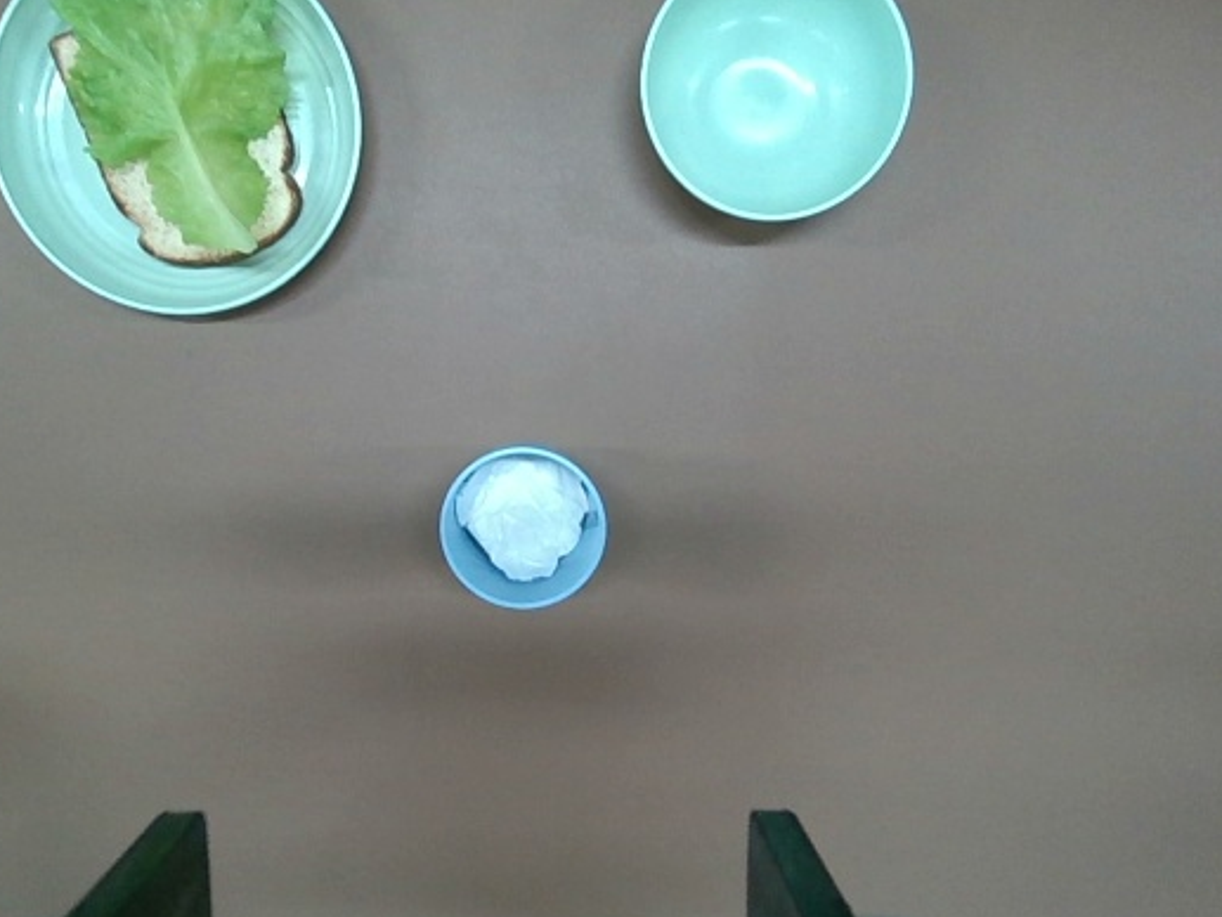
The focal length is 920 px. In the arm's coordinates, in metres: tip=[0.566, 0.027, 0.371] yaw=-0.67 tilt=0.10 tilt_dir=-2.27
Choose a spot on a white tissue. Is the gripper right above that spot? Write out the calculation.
White tissue: pixel (523, 509)
Spot straight below the gripper: (522, 485)
Gap right in the image ≈ 0.001 m
Gap up in the image ≈ -0.012 m
Image right, in the arm's axes = (cos(yaw), sin(yaw)) = (cos(-0.67), sin(-0.67)) = (0.784, -0.621)
Image up, in the arm's axes = (-sin(yaw), cos(yaw)) = (0.621, 0.784)
Move = gap right × image right + gap up × image up = 0.001 × (0.784, -0.621) + (-0.012) × (0.621, 0.784) = (-0.007, -0.010) m
Target = tip + move = (0.566, 0.027) + (-0.007, -0.010) = (0.559, 0.017) m
Length of the move = √((-0.007)² + (-0.010)²) = 0.012 m
Lined up (within 0.02 m)? 0.012 < 0.02, so yes
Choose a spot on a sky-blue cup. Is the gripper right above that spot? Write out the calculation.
Sky-blue cup: pixel (471, 563)
Spot straight below the gripper: (522, 485)
Gap right in the image ≈ -0.028 m
Gap up in the image ≈ -0.042 m
Image right, in the arm's axes = (cos(yaw), sin(yaw)) = (cos(-0.67), sin(-0.67)) = (0.784, -0.621)
Image up, in the arm's axes = (-sin(yaw), cos(yaw)) = (0.621, 0.784)
Move = gap right × image right + gap up × image up = -0.028 × (0.784, -0.621) + (-0.042) × (0.621, 0.784) = (-0.048, -0.016) m
Target = tip + move = (0.566, 0.027) + (-0.048, -0.016) = (0.518, 0.011) m
Length of the move = √((-0.048)² + (-0.016)²) = 0.051 m
Lined up (within 0.02 m)? 0.051 ≥ 0.02, so no
